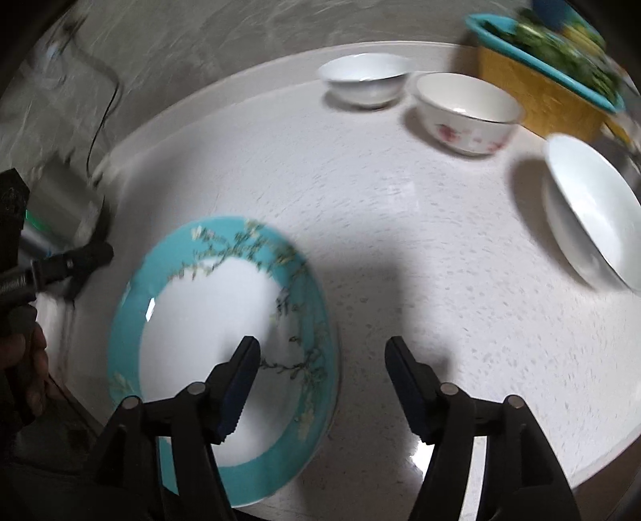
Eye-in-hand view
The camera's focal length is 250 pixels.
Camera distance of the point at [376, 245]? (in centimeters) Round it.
19cm
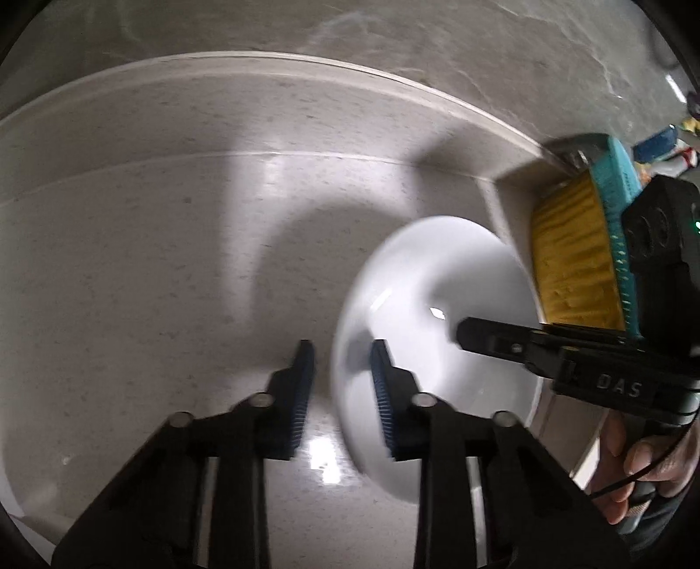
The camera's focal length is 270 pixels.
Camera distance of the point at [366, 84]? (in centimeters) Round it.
13cm
